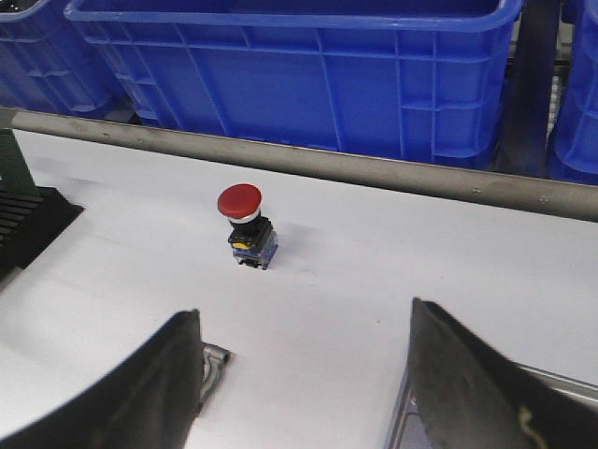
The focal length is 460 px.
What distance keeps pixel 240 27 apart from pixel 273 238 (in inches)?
7.33

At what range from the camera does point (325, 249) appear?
430mm

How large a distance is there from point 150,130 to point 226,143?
0.11 metres

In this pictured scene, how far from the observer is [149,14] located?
1.398 ft

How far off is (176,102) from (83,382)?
0.986ft

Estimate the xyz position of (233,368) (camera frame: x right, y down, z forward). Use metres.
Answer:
(-0.049, 0.120, 0.361)

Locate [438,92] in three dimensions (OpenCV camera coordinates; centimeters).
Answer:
(11.7, -10.0, 37.9)

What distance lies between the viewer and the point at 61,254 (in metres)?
0.48

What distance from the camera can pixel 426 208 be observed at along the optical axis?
1.463 ft

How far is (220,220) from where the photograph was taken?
481 millimetres

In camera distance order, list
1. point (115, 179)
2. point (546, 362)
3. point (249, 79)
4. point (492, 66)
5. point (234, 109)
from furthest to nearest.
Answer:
1. point (115, 179)
2. point (234, 109)
3. point (249, 79)
4. point (492, 66)
5. point (546, 362)

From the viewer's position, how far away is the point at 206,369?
35.3cm

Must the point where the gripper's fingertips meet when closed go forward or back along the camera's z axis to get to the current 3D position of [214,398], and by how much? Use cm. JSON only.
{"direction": "forward", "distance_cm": 22.9}

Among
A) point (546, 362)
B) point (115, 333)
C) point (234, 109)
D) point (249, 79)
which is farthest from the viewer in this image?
point (234, 109)

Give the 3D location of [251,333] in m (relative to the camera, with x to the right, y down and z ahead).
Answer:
(-0.037, 0.098, 0.380)

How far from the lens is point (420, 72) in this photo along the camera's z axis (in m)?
0.37

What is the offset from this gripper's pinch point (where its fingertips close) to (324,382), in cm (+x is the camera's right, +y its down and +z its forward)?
(1.8, 9.2, 22.5)

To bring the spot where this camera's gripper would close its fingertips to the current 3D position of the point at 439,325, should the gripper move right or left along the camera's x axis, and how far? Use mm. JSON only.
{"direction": "right", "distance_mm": 27}

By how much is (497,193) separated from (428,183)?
0.06 meters

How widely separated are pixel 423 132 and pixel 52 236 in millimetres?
399

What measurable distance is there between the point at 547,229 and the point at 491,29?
187 millimetres

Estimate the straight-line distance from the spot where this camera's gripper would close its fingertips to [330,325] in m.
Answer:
0.27

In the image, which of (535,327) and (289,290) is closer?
(535,327)

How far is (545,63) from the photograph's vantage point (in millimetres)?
493

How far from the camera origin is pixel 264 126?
1.634 ft

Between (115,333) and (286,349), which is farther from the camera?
(115,333)
